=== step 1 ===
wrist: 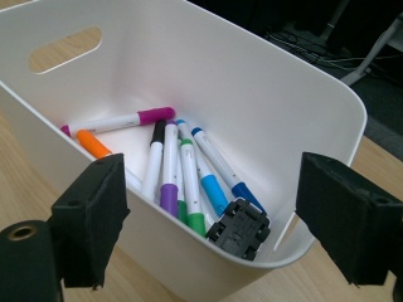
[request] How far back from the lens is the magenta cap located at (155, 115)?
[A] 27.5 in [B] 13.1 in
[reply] [B] 13.1 in
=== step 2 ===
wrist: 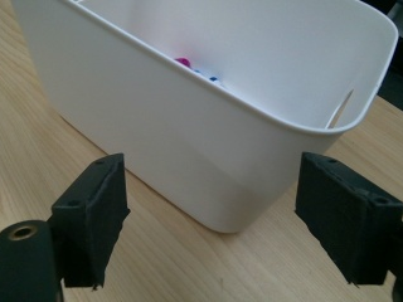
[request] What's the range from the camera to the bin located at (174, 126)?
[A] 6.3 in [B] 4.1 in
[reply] [A] 6.3 in
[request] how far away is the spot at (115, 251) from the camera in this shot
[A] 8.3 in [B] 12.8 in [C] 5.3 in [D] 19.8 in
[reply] [A] 8.3 in
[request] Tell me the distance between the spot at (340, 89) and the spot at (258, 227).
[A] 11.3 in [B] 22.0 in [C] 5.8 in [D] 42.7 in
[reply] [C] 5.8 in
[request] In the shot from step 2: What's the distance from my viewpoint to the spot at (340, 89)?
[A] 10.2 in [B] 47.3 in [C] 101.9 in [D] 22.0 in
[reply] [A] 10.2 in
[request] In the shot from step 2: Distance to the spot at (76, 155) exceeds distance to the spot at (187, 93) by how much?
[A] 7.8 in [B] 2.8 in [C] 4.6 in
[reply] [C] 4.6 in
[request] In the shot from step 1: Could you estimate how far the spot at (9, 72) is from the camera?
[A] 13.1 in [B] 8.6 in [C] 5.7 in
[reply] [B] 8.6 in
